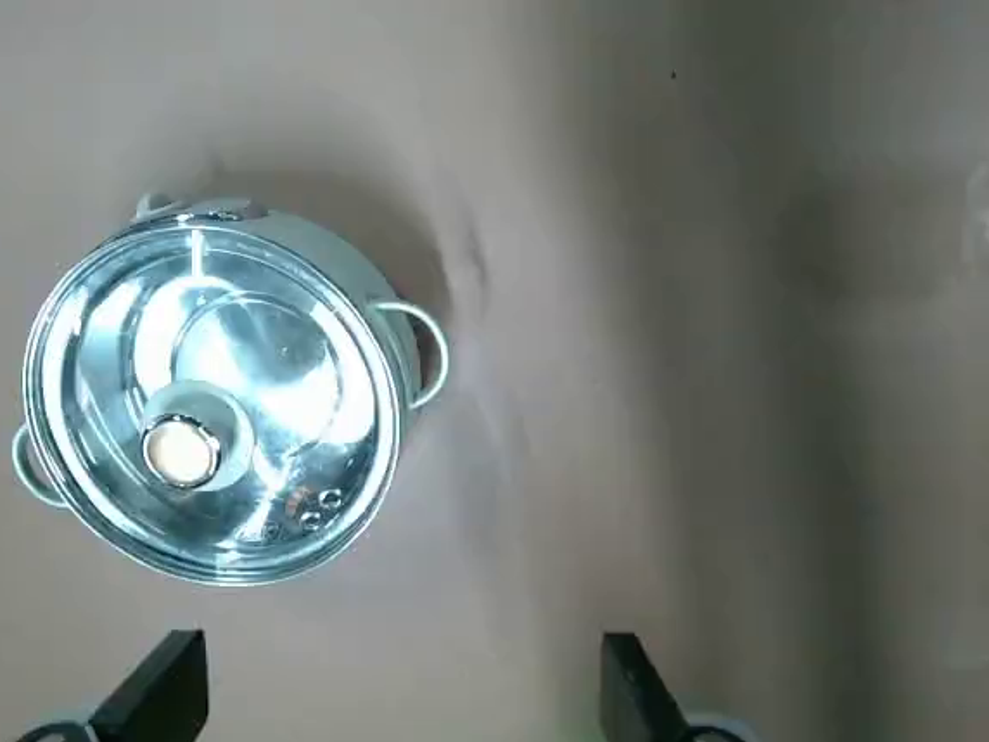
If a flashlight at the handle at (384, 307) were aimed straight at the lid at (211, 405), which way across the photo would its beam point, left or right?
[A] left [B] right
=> A
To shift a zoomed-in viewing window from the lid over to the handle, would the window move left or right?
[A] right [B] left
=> A
